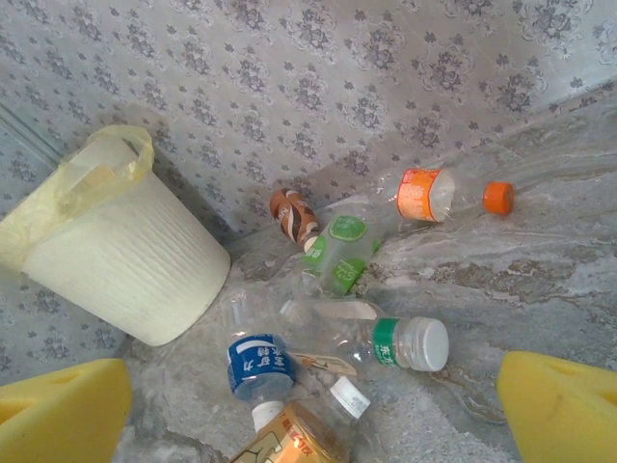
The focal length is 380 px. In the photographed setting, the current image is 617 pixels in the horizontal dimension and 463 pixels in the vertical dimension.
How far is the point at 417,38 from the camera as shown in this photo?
1.443 feet

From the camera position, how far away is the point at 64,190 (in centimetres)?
48.4

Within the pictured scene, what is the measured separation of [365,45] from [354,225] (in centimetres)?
22.4

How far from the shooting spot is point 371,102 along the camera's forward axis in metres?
0.513

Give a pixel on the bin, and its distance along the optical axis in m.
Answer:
[116, 251], 0.536 m

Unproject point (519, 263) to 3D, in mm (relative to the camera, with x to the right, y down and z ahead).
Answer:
(183, 28, 327)

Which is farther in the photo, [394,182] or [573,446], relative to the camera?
[394,182]

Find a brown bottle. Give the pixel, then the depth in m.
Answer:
(292,216), 0.556 m

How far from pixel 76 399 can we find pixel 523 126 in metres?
0.511

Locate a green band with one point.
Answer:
[386, 341]

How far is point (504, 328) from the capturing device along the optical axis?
29.5cm

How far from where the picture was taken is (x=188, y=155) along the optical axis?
0.682m

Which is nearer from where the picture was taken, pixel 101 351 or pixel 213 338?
pixel 213 338

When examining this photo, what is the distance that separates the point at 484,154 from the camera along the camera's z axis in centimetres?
46.1

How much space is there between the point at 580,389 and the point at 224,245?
29.62 inches

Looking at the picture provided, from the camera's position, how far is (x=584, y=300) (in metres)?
0.272

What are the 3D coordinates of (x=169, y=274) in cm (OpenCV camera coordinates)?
(-22.0, 6.6, 58.7)

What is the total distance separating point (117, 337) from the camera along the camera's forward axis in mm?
784

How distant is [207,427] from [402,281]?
10.94 inches

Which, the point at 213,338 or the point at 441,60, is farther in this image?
the point at 213,338
